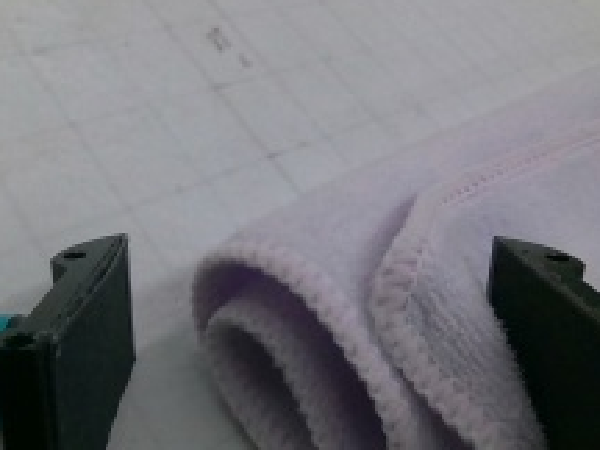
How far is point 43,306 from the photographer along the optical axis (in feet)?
0.223

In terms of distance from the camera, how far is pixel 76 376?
6.5 centimetres

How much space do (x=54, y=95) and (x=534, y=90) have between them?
6.34 inches

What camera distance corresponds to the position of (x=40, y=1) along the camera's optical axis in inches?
5.73

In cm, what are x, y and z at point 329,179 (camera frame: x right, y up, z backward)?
(0.7, 1.1, -14.8)

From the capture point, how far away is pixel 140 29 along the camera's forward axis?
0.504 ft

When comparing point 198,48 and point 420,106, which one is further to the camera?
point 420,106

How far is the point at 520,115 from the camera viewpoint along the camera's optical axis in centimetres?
20.2

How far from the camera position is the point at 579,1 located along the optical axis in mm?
279

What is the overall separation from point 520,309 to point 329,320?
0.031 metres

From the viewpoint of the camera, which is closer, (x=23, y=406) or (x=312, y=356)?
(x=23, y=406)

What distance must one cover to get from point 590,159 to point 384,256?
134 mm

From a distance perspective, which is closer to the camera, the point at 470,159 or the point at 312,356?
the point at 312,356

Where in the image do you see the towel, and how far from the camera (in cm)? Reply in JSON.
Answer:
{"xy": [495, 195], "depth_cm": 17.2}

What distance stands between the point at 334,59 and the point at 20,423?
144 millimetres

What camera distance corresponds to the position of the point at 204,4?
0.559 feet

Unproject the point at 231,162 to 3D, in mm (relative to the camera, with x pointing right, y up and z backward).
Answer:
(-16, 14, -140)

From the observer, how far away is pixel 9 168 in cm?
11.4
